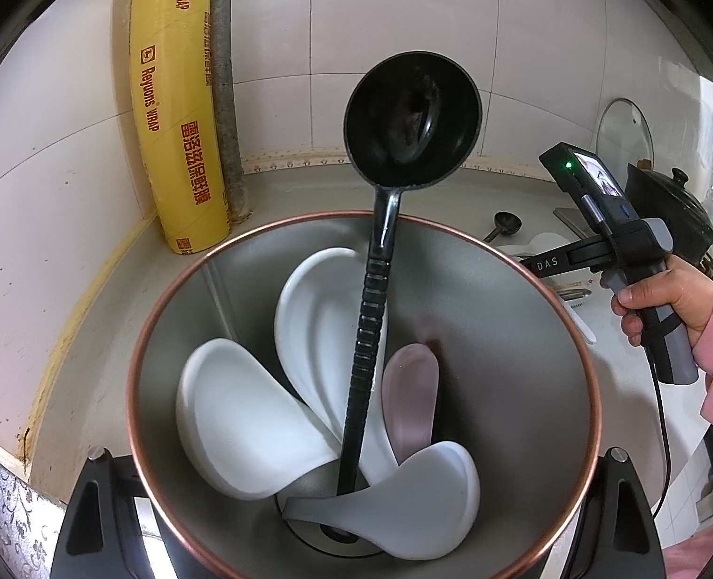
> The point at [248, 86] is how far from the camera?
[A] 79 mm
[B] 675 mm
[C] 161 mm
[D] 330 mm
[D]
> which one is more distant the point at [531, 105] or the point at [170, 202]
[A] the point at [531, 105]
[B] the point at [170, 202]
[A]
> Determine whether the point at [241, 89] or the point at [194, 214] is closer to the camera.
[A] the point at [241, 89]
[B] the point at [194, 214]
[B]
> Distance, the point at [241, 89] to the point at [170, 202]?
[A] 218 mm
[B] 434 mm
[A]
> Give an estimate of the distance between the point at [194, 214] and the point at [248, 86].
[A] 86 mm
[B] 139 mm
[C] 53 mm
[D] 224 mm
[D]
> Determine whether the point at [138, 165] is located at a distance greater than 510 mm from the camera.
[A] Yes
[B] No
[B]
